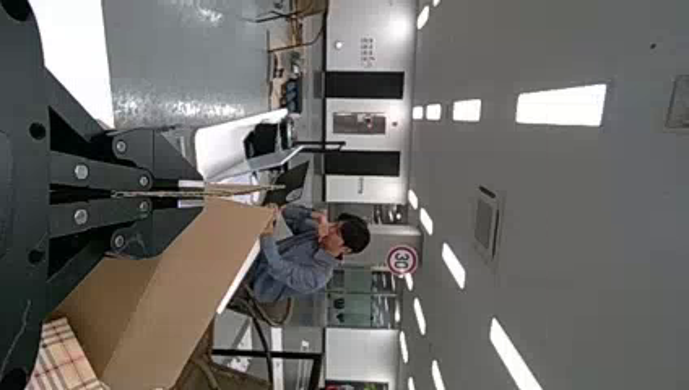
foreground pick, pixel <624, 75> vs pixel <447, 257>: Pixel <624, 75>
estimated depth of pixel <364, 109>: 10.03 meters
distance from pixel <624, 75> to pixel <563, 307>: 1.68 meters
